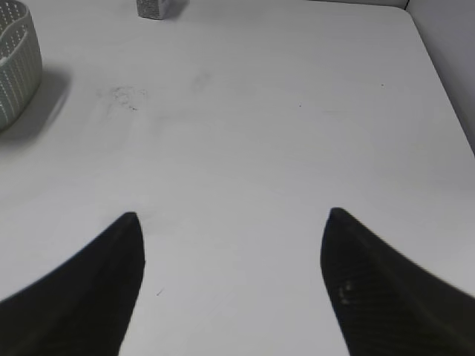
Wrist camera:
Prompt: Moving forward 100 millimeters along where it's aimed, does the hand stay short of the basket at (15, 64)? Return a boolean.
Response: True

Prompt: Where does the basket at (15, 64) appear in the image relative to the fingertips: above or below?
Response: Above

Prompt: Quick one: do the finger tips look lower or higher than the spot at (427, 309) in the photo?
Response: Higher

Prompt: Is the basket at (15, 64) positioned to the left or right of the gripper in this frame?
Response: left

